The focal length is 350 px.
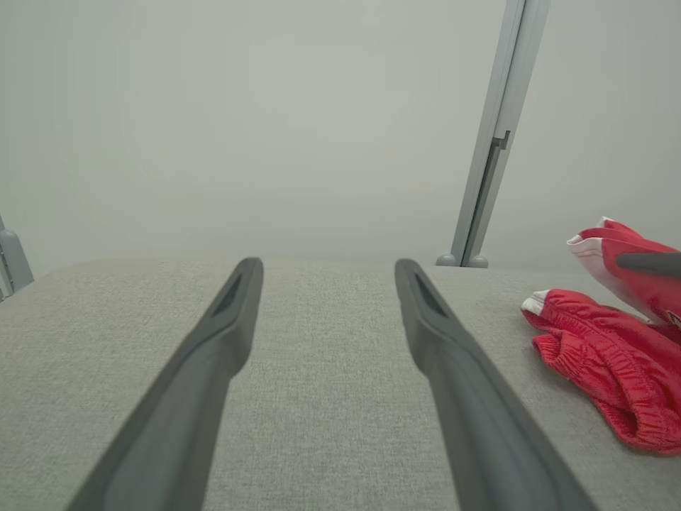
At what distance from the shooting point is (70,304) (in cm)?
34.2

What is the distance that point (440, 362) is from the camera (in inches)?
2.93

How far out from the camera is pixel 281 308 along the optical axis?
342mm

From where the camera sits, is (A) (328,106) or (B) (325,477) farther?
(A) (328,106)

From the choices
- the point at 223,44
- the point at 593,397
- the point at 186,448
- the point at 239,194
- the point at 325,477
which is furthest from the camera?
the point at 239,194

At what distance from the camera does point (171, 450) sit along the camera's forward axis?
2.18 inches

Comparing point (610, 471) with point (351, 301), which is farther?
point (351, 301)

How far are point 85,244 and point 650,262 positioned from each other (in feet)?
3.06

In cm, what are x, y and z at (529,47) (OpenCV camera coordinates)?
(32.0, -35.2, 56.5)

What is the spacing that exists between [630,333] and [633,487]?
100 mm

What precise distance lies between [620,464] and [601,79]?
0.64 m

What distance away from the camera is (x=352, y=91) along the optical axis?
599mm

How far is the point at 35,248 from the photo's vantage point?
753mm

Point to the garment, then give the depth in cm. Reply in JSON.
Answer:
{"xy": [630, 377], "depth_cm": 22.4}

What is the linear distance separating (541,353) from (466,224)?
48.7cm

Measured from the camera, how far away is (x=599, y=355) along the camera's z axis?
24.2 cm

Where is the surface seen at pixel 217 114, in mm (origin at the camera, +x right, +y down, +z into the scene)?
(-223, -256, 618)

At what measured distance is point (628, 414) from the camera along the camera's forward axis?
230 mm
